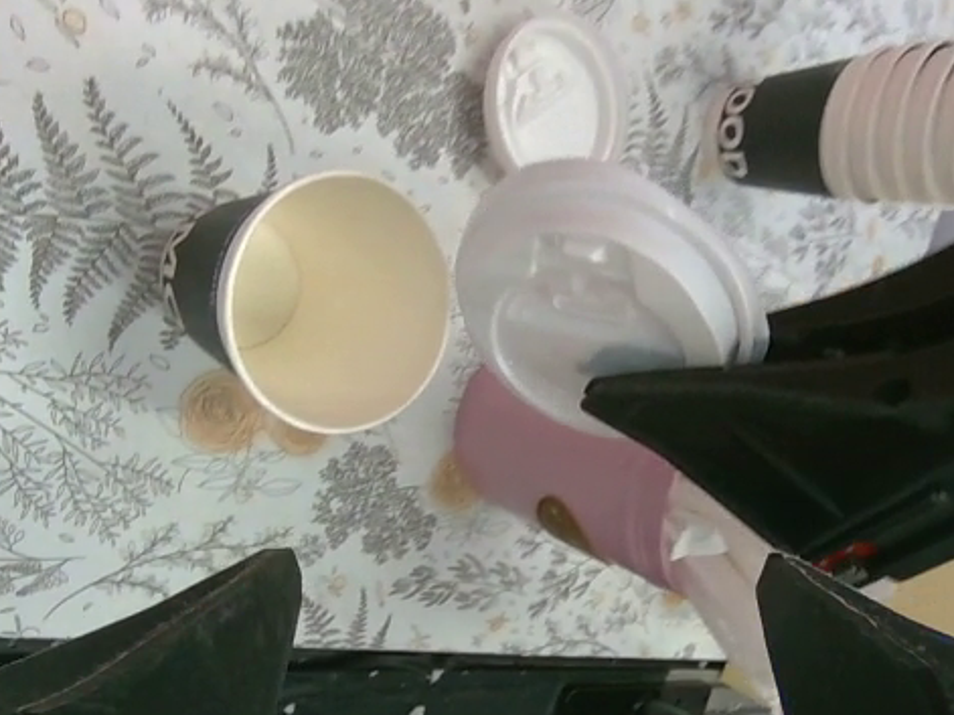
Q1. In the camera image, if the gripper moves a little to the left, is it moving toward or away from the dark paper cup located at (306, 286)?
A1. toward

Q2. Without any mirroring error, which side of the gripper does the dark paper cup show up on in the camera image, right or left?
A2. left

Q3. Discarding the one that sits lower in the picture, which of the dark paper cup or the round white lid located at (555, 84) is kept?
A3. the round white lid

